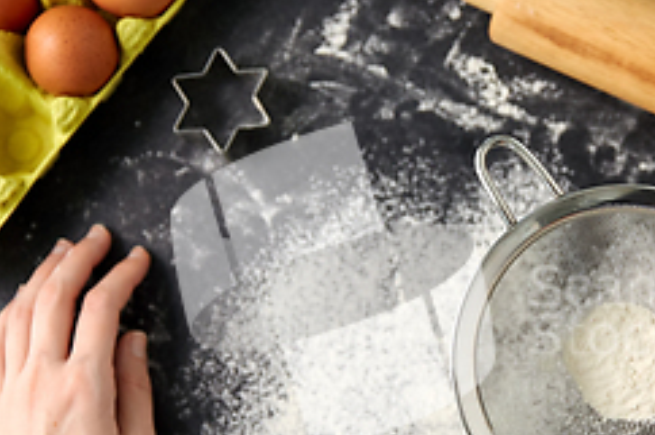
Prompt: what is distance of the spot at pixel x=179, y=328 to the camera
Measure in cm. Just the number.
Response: 53.6

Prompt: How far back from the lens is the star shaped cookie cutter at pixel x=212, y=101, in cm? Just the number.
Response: 52.9

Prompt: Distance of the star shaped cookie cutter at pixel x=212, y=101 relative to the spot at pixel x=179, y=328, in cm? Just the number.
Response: 10.8

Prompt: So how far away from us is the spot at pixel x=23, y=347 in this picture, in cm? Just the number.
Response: 52.2

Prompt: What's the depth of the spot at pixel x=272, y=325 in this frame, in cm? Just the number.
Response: 53.2

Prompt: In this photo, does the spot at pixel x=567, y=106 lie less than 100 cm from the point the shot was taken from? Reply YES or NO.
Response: YES

